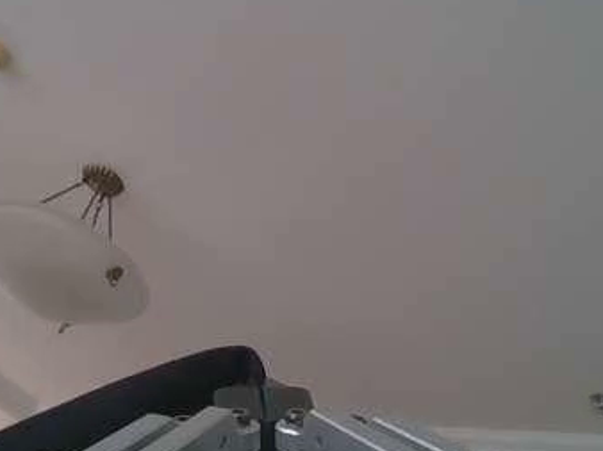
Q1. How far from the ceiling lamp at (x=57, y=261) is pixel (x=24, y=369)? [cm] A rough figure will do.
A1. Roughly 216 cm.

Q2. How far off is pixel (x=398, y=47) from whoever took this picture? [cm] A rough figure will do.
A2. The depth is 156 cm.

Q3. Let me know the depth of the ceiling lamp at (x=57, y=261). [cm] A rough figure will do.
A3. Around 178 cm.

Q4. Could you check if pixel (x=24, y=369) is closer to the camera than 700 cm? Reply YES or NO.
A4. YES.

